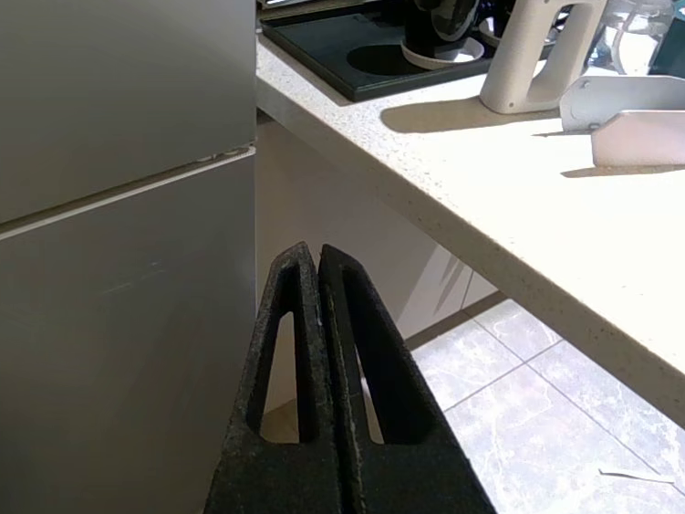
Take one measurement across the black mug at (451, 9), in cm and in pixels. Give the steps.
True size ≈ 8.2 cm
Endpoints: (407, 9), (477, 10)
Size in the image = √((477 - 407)² + (10 - 9)²) = 70 px
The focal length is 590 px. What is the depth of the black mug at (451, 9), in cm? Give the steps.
Distance = focal length · true size / size in the image = 590 · 8.2 / 70 = 69.1 cm
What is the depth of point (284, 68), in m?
0.76
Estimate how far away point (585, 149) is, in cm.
61.0
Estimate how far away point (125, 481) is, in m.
0.98
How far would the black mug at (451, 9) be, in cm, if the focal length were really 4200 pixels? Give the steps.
Distance = focal length · true size / size in the image = 4200 · 8.2 / 70 = 492.0 cm
